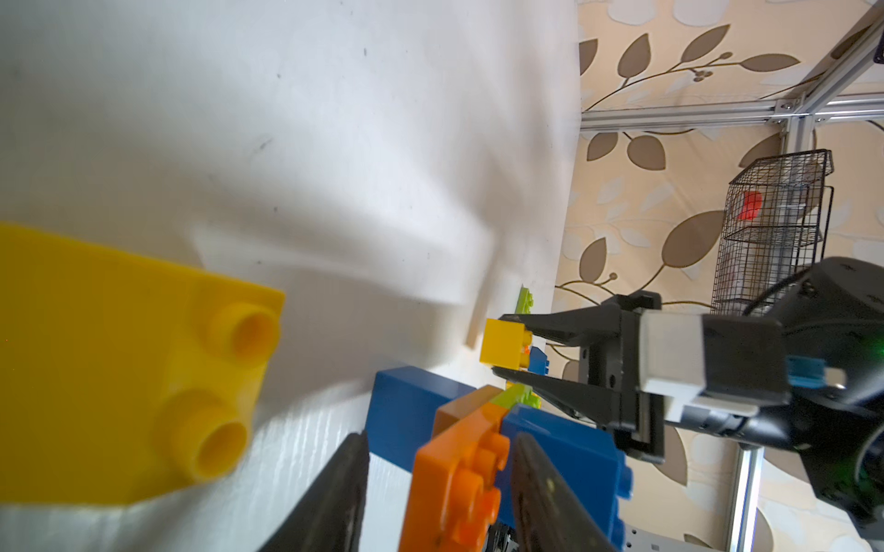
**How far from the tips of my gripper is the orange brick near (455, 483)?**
0.9 inches

